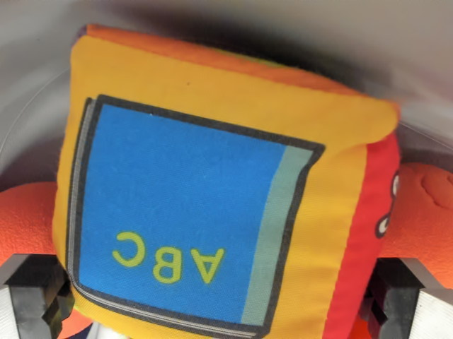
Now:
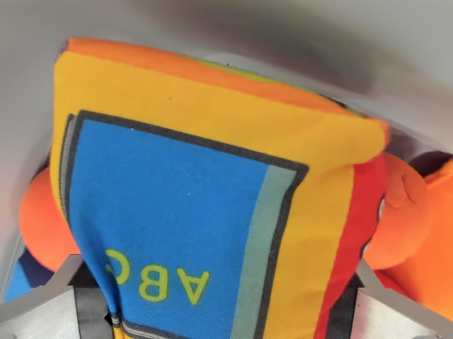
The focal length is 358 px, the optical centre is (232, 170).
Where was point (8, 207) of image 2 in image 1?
out of view
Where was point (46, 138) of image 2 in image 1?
out of view
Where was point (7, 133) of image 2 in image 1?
out of view
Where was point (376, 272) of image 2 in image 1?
hidden
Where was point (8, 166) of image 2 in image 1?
out of view
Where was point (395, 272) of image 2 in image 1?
hidden
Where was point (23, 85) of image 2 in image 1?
out of view
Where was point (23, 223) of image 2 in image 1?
out of view
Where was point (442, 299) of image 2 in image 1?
out of view
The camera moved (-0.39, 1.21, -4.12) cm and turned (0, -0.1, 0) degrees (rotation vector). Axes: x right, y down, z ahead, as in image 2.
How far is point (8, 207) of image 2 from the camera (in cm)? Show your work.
Same point in image 1: out of view, so can't triangulate
Depth by eye ≈ 17.2 cm
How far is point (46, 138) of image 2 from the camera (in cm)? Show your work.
Same point in image 1: out of view, so can't triangulate
Depth by eye ≈ 17.6 cm
